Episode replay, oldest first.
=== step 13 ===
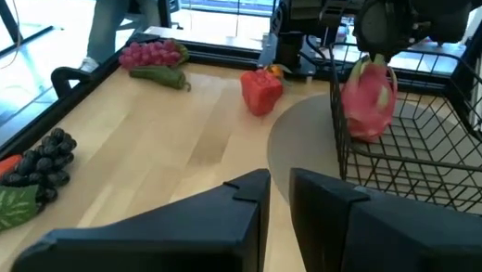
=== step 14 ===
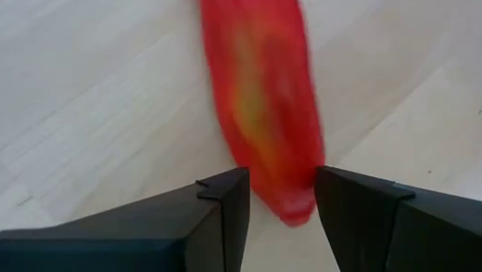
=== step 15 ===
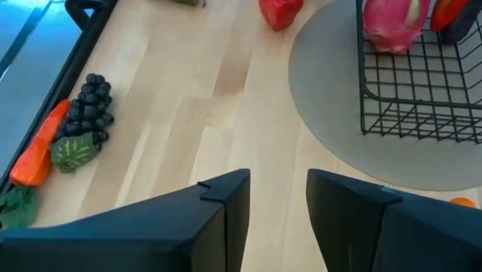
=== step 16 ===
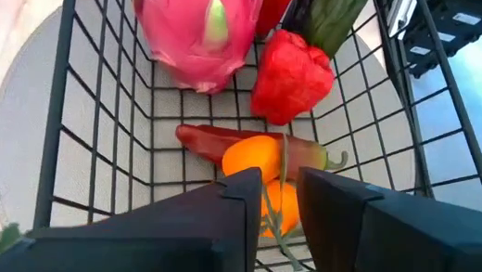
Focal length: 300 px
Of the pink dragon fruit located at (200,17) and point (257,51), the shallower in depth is the pink dragon fruit located at (200,17).
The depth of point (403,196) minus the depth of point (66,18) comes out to -73 millimetres.
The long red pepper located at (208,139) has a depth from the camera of 234 millimetres.
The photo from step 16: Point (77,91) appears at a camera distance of 256 millimetres.
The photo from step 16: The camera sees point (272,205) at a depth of 210 millimetres.
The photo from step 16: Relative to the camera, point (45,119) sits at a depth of 242 millimetres.
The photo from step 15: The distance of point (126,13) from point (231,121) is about 329 millimetres.
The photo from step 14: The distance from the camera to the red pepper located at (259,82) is 117 millimetres.
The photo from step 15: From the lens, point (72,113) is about 437 millimetres away.
